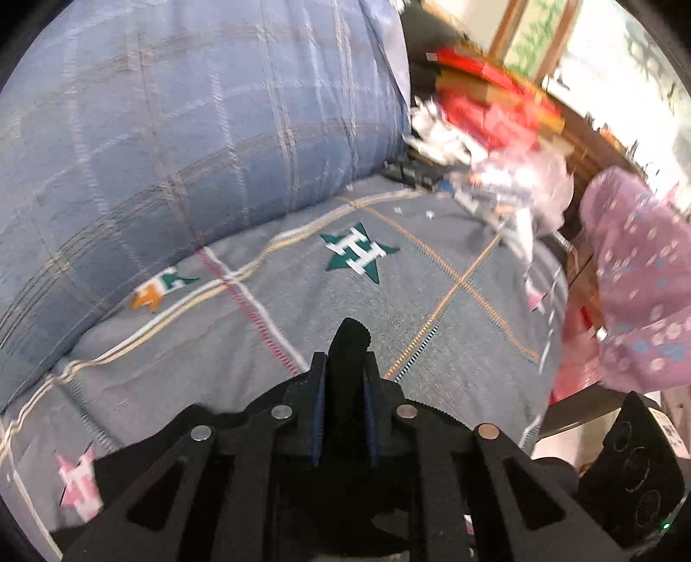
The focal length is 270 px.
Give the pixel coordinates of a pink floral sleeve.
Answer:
[639,281]

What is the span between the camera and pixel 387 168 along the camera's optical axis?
0.505 m

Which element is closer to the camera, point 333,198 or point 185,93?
point 185,93

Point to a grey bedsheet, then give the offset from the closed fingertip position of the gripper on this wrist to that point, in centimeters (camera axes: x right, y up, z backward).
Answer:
[432, 303], offset (10.8, 1.9, -17.8)

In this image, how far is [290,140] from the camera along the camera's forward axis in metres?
0.312

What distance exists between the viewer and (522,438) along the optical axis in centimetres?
23.0

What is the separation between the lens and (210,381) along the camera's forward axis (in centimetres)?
20.9

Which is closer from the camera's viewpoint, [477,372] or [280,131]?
[477,372]

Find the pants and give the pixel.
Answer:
[350,346]

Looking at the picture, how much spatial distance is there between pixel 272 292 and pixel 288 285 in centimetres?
2.0

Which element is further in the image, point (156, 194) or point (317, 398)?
point (156, 194)

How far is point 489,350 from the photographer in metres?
0.288

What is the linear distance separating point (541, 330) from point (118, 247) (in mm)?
586

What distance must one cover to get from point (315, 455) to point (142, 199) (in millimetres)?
285

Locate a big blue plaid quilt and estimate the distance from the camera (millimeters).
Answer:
(194,130), 215 millimeters

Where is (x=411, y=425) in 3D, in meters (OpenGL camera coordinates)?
(0.020, -0.040, -0.069)

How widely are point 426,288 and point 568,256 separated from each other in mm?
611

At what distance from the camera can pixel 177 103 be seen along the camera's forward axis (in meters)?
0.183

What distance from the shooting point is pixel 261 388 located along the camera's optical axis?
0.216 meters

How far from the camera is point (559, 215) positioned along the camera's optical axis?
1.453ft

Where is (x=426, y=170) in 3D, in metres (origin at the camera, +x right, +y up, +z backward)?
(0.171, 0.246, -0.491)
